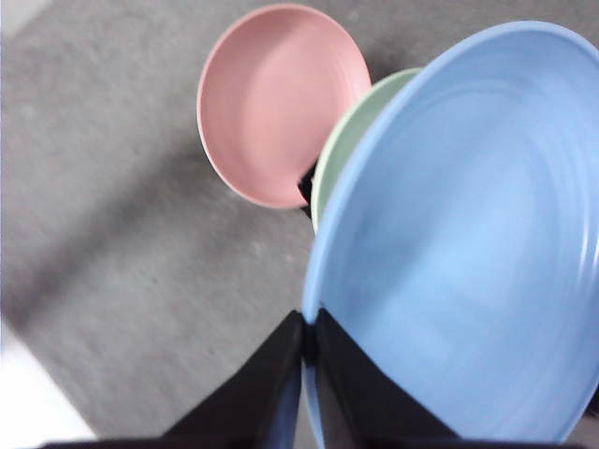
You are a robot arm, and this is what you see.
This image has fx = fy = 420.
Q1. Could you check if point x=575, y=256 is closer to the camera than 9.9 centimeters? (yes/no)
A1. No

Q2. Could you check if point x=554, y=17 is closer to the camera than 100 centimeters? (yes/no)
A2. Yes

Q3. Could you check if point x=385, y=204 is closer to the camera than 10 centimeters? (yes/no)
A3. No

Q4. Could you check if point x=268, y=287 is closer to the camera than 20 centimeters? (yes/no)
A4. No

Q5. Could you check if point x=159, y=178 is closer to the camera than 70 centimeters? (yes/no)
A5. Yes

